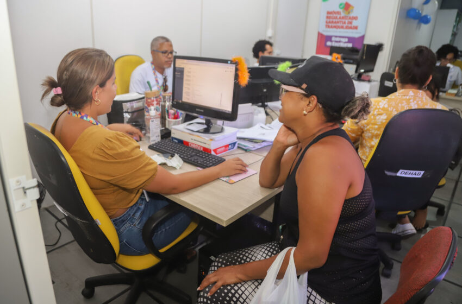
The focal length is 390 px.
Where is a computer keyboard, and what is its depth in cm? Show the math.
Pixel: (187, 153)
Edges: (149, 145), (223, 161)
Span in the image = √((223 − 149)² + (161 − 145)²) = 76 px
Physical span ≈ 34.0 cm
Distance = focal length × physical span / span in the image = 390 × 34.0 / 76 = 174.5 cm
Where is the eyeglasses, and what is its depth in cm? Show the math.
Pixel: (286, 90)
Edges: (279, 92), (310, 94)
Span in the image = √((310 − 279)² + (94 − 92)²) = 31 px
Physical span ≈ 10.8 cm
Distance = focal length × physical span / span in the image = 390 × 10.8 / 31 = 135.9 cm
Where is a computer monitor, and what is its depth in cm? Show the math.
Pixel: (206, 89)
Edges: (180, 56), (230, 120)
Span in the image = √((230 − 180)² + (120 − 56)²) = 81 px
Physical span ≈ 38.6 cm
Distance = focal length × physical span / span in the image = 390 × 38.6 / 81 = 185.9 cm
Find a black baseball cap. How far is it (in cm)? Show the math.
Pixel: (320, 81)
Edges: (269, 70), (354, 92)
Span in the image = √((354 − 269)² + (92 − 70)²) = 88 px
Physical span ≈ 28.1 cm
Distance = focal length × physical span / span in the image = 390 × 28.1 / 88 = 124.5 cm
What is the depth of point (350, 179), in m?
1.17
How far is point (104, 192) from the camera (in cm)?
140.1
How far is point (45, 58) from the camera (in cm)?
243.5
